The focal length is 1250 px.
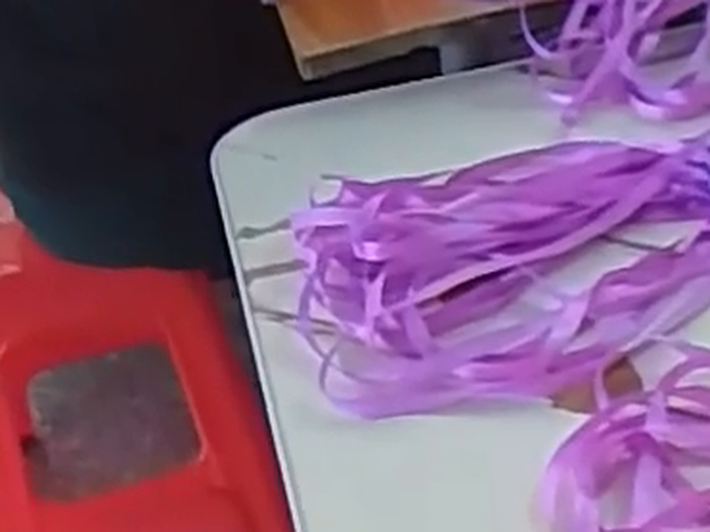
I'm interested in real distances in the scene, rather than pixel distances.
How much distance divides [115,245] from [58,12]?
0.250 meters

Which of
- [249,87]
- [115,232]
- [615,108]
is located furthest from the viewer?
[115,232]

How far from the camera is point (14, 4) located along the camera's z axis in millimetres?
1115

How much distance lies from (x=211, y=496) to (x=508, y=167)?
0.741 metres

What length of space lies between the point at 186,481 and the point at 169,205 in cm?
35.5

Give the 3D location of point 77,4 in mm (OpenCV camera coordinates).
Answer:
(-224, -211, 1051)

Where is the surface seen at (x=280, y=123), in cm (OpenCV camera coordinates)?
(-4.9, -9.5, 85.4)

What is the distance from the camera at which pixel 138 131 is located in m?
1.101

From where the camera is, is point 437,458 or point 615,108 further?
point 615,108

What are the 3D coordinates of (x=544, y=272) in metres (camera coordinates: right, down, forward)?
(0.099, 0.003, 0.648)

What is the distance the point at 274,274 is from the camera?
2.309ft

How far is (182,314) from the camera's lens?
133.0 cm

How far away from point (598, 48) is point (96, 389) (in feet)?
4.008

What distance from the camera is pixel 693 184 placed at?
0.687m

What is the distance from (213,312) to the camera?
1.311m

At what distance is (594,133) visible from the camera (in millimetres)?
781

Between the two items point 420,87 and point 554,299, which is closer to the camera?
point 554,299

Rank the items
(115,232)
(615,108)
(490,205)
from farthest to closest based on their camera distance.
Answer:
(115,232)
(615,108)
(490,205)

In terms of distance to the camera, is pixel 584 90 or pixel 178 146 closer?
pixel 584 90

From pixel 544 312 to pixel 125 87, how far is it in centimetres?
56.2

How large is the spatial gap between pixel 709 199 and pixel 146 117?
0.556 m

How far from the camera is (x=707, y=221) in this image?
2.219ft

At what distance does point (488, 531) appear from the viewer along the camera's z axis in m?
0.525
